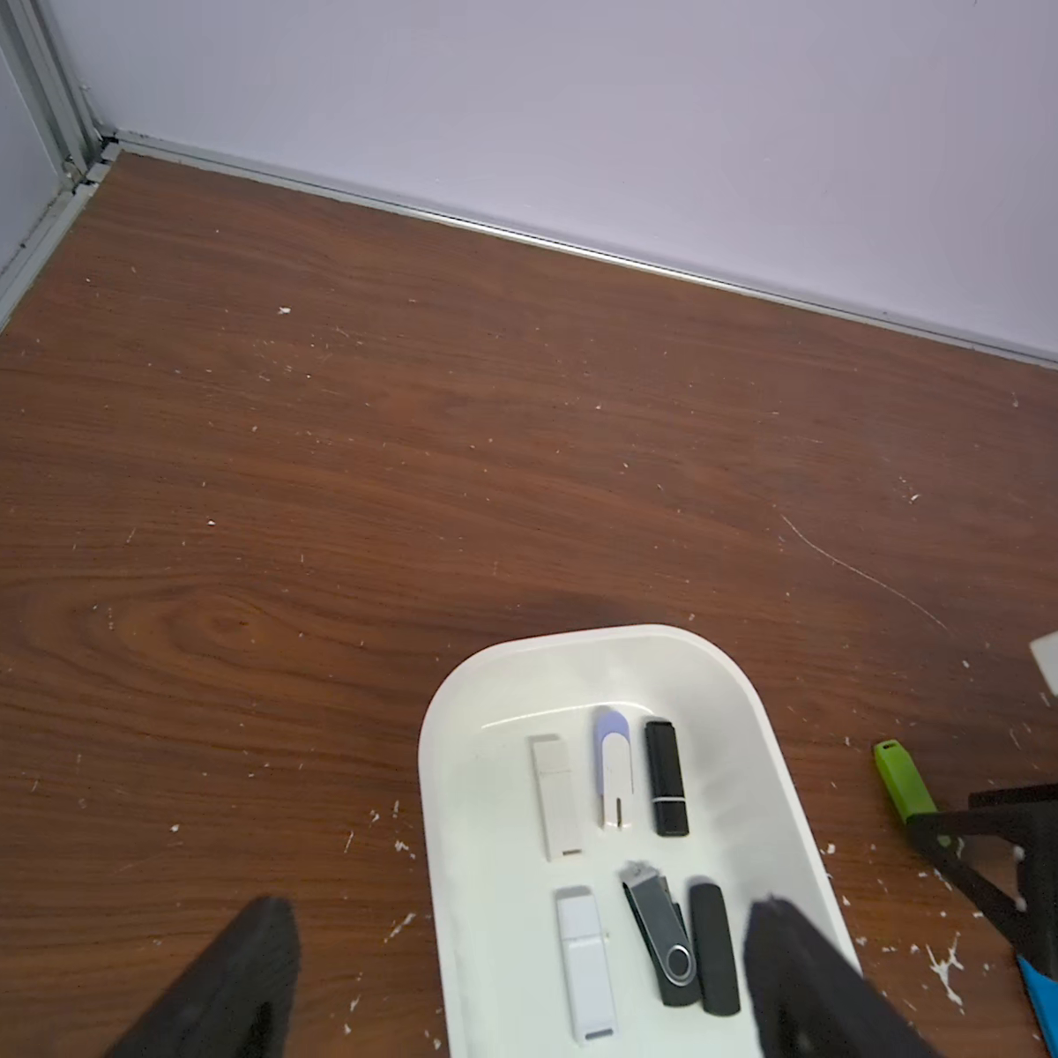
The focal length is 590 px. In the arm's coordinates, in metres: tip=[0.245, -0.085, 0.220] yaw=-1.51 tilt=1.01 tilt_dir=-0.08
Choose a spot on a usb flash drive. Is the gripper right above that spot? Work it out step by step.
Usb flash drive: pixel (614, 769)
Where the gripper would land: (441, 918)
Error right in the image: about 0.092 m
Error up in the image: about 0.065 m
Image right, in the arm's axes = (cos(yaw), sin(yaw)) = (cos(-1.51), sin(-1.51)) = (0.061, -0.998)
Image up, in the arm's axes = (-sin(yaw), cos(yaw)) = (0.998, 0.061)
Move = error right * image right + error up * image up = 0.092 * (0.061, -0.998) + 0.065 * (0.998, 0.061) = (0.070, -0.088) m
Goal = tip + move = (0.245, -0.085) + (0.070, -0.088) = (0.315, -0.173) m
Length of the move = sqrt(0.070^2 + (-0.088)^2) = 0.112 m
Lined up (within 0.02 m)? 0.112 >= 0.02, so no
